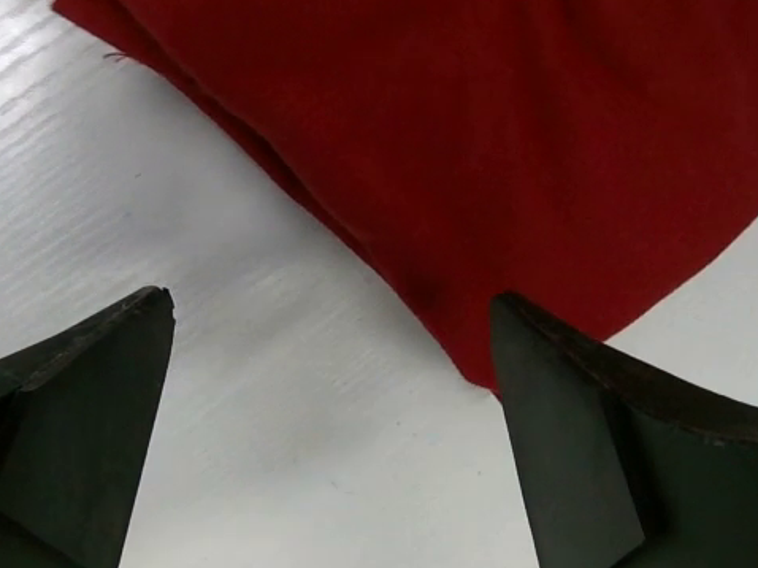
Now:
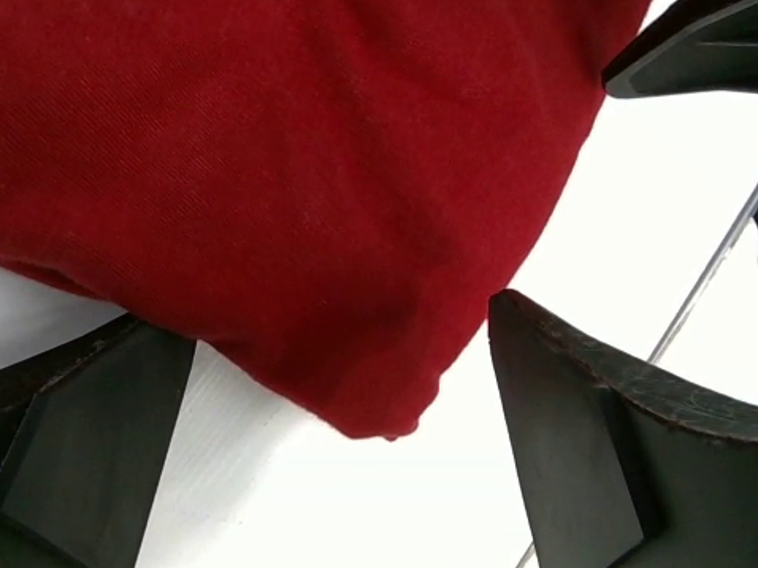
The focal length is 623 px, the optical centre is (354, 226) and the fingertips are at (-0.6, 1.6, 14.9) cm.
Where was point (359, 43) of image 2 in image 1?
[555, 23]
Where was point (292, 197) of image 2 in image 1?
[464, 139]
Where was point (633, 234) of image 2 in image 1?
out of view
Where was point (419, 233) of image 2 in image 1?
[574, 208]
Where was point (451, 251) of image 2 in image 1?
[603, 236]
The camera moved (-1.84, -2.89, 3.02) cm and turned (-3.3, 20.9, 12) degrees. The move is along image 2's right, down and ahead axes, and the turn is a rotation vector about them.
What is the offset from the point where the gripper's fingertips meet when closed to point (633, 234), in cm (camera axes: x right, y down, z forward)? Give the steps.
Same point in image 1: out of view, so can't triangulate
Depth: about 29.2 cm
Right of the camera = (x - centre x) * depth / focal length = (633 - 354) * 29.2 / 623 = 13.1 cm
Down from the camera = (y - centre y) * depth / focal length = (234 - 226) * 29.2 / 623 = 0.4 cm
Offset = (right, down, depth) - fingertips = (13.1, 0.4, 29.2) - (-0.6, 1.6, 14.9) = (13.7, -1.2, 14.3) cm
Between the fingers? no
